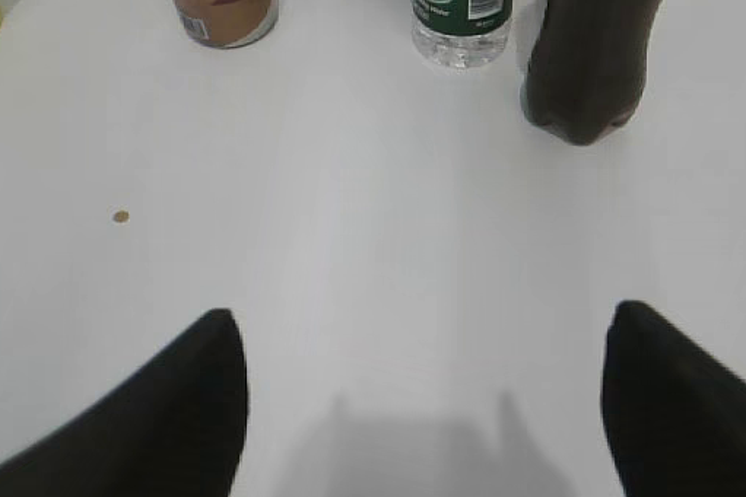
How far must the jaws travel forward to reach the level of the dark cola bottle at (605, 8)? 20.7 cm more.
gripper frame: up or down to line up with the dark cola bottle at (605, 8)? It's up.
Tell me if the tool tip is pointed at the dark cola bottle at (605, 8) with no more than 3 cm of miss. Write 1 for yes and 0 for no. 0
